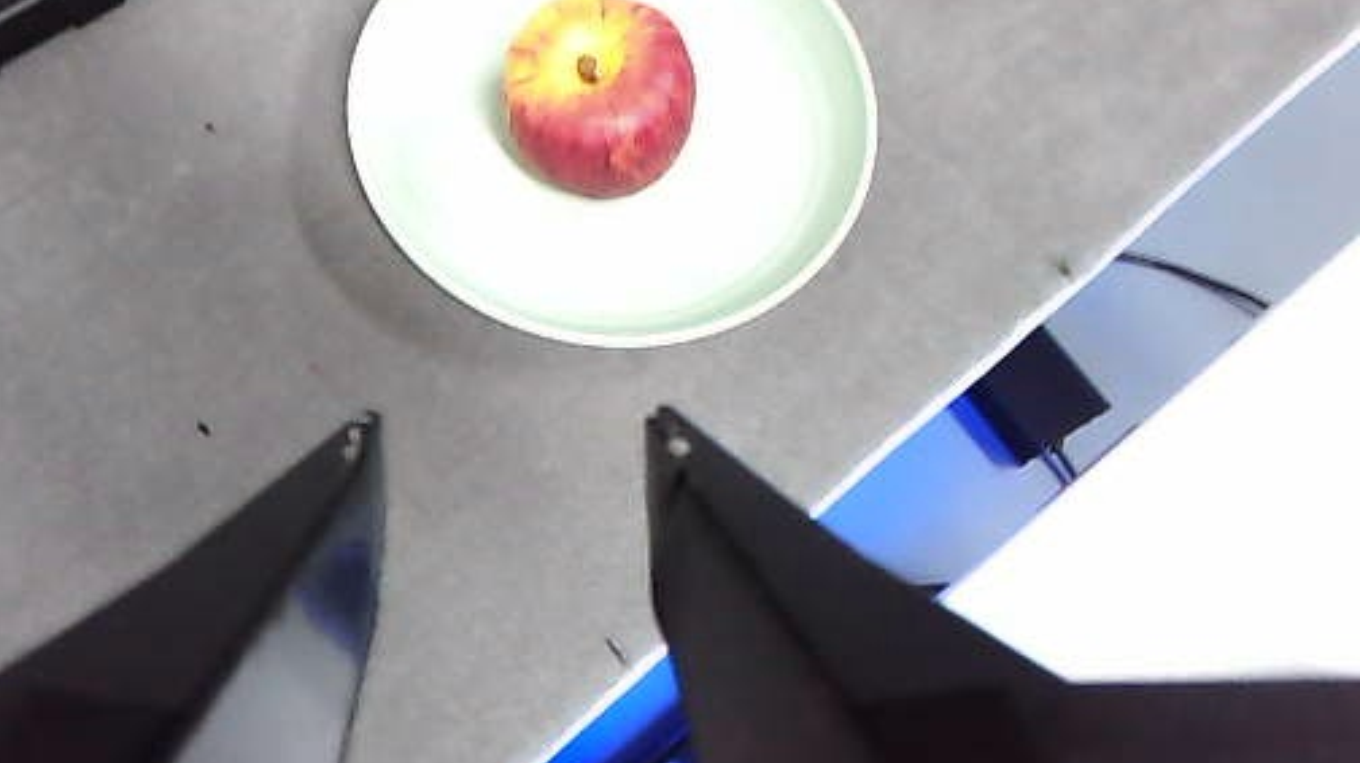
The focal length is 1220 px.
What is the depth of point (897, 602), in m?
0.088
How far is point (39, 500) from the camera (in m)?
0.420
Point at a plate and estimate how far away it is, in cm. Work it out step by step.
Location: (697, 254)
Opposite edges: (349, 118), (875, 118)
Apparent span = 875 - 349 = 526 px
Actual span ~ 20.1 cm
Distance from the camera = focal length * actual span / apparent span = 1220 * 20.1 / 526 = 46.6 cm
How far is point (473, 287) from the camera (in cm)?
44.6
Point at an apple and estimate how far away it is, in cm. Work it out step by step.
Location: (595, 68)
Opposite edges: (503, 93), (694, 93)
Apparent span = 694 - 503 = 191 px
Actual span ~ 6.8 cm
Distance from the camera = focal length * actual span / apparent span = 1220 * 6.8 / 191 = 43.4 cm
